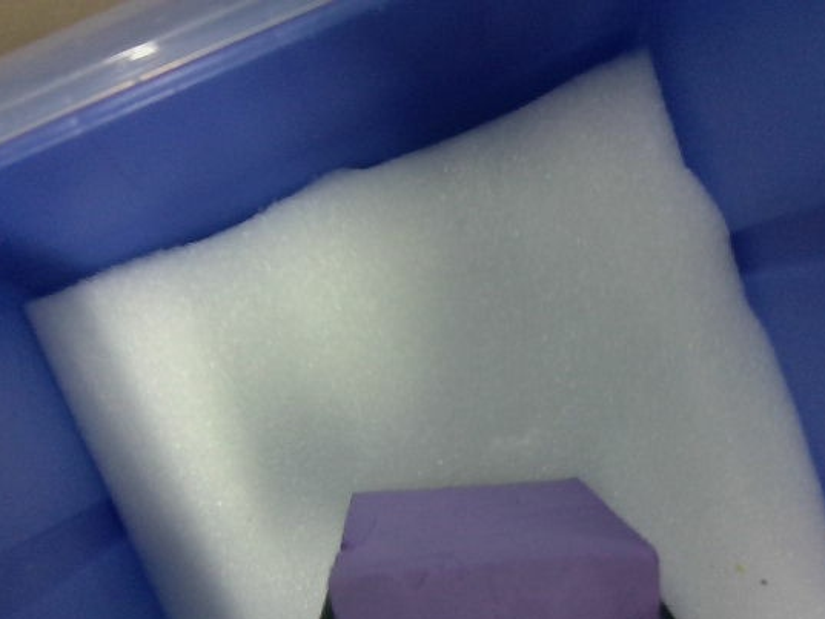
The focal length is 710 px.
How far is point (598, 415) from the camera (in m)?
0.18
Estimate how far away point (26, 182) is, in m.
0.15
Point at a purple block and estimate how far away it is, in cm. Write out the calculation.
Location: (496, 607)
Endpoints: (334, 608), (658, 608)
Size in the image = 658 - 334 = 324 px
Actual size ≈ 5.7 cm
Distance = focal length × actual size / size in the image = 710 × 5.7 / 324 = 12.5 cm
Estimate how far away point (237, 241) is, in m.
0.18
